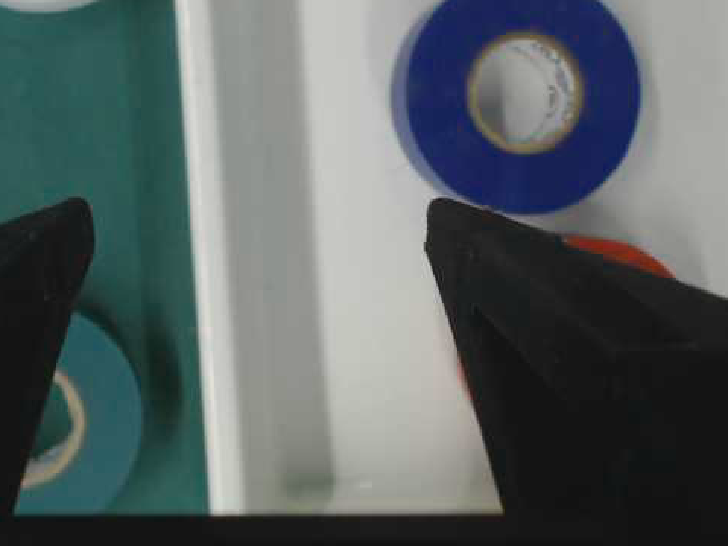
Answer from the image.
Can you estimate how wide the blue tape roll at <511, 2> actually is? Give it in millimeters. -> 74
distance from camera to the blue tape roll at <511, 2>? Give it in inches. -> 11.7
